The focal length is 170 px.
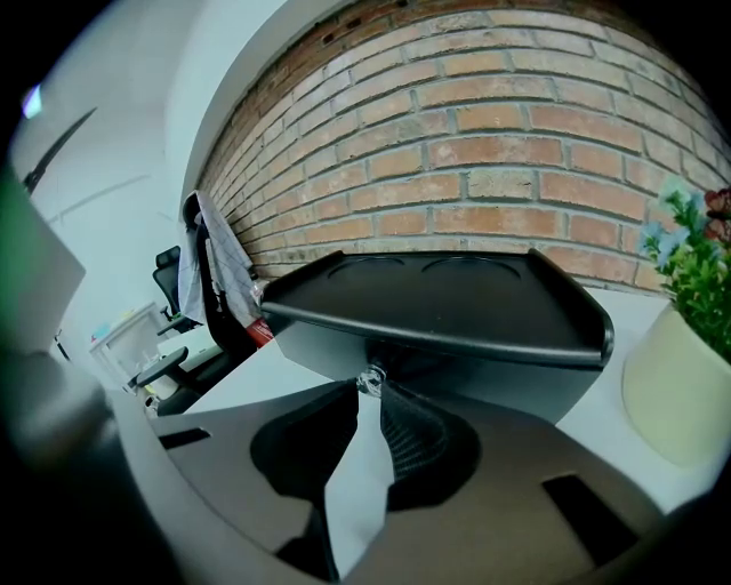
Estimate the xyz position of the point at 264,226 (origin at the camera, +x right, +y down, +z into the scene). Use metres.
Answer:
(-0.418, -0.276, 0.613)

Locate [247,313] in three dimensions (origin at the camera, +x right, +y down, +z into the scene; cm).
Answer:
(-58.8, 9.2, 74.4)

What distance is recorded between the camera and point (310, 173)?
1.294ft

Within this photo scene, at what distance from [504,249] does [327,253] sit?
1.438 feet

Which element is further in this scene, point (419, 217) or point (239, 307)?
point (239, 307)

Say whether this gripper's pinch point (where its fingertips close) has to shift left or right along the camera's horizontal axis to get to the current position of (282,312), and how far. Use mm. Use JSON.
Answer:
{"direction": "left", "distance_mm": 66}

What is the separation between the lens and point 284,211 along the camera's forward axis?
51.2cm

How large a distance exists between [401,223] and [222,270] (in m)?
0.757

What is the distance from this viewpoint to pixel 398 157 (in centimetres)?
28.0

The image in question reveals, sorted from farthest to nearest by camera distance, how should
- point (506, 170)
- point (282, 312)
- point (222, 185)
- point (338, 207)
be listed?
point (222, 185) → point (338, 207) → point (506, 170) → point (282, 312)

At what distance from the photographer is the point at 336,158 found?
1.117 feet

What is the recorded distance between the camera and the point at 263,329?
0.690 metres

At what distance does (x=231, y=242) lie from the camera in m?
0.679

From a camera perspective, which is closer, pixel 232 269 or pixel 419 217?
pixel 419 217

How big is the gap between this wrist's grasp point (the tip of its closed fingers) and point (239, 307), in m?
0.870

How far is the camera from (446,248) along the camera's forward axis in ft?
1.048

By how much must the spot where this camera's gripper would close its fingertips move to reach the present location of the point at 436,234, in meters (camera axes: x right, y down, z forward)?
(0.144, -0.172, 0.210)

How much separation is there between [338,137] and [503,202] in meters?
0.369

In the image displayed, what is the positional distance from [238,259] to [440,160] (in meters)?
0.903

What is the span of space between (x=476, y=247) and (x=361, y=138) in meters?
0.325

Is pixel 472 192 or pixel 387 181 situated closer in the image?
pixel 472 192

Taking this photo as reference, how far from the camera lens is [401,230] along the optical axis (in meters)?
0.350

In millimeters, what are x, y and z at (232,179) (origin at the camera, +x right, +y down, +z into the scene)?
(-647, -552, 610)

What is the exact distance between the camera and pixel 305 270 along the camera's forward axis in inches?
7.53

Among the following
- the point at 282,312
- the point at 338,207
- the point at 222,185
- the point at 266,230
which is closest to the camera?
the point at 282,312

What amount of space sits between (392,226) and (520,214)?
0.247 meters
